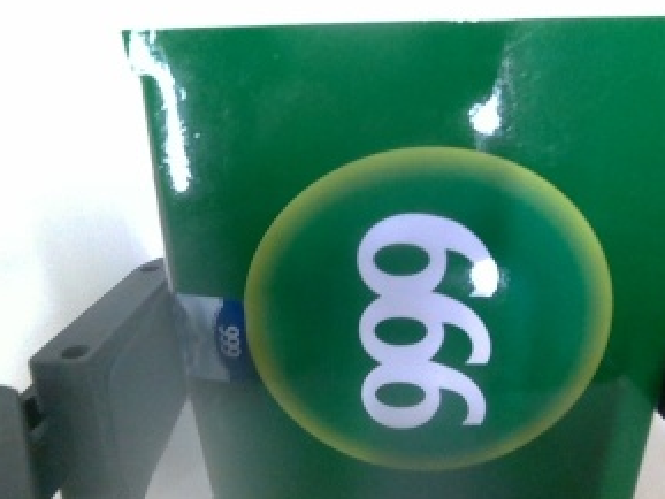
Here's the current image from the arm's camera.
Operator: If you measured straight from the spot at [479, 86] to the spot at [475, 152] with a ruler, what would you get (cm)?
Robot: Roughly 0.8 cm
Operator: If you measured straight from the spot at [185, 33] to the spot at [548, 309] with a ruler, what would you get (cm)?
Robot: Roughly 6.2 cm
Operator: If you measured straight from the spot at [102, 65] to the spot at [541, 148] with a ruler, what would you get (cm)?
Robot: Roughly 13.1 cm
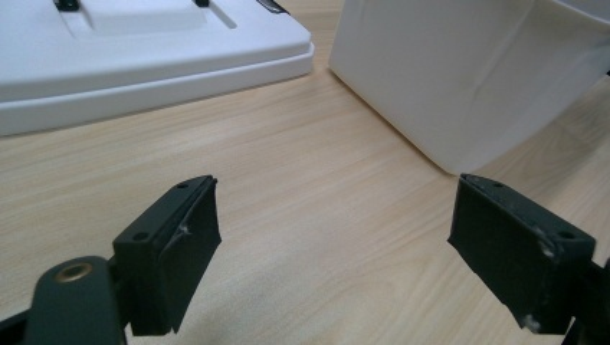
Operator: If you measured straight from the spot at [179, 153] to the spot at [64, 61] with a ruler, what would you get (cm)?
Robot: Roughly 10.1 cm
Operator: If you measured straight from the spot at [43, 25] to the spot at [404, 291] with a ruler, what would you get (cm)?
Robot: Roughly 33.1 cm
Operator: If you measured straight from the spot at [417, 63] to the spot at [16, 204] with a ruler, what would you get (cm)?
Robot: Roughly 29.6 cm
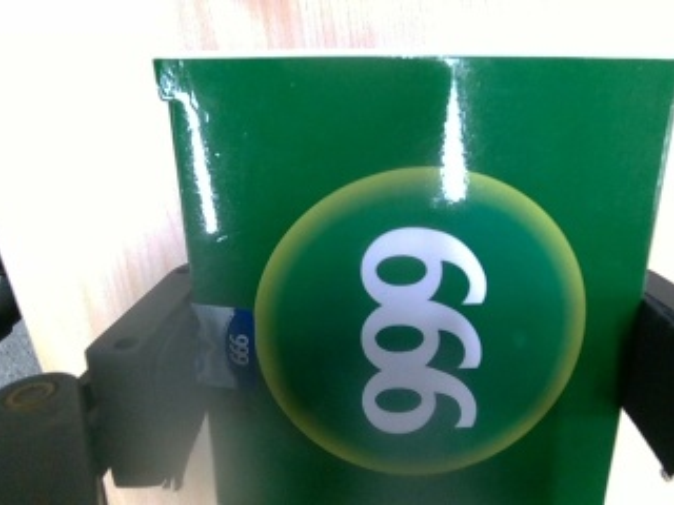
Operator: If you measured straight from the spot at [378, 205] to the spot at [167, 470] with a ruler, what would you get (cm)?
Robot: Roughly 5.3 cm
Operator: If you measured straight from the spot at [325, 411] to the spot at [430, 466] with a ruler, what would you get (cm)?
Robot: Roughly 2.2 cm
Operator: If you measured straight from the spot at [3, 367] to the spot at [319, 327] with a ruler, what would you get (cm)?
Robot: Roughly 121.5 cm
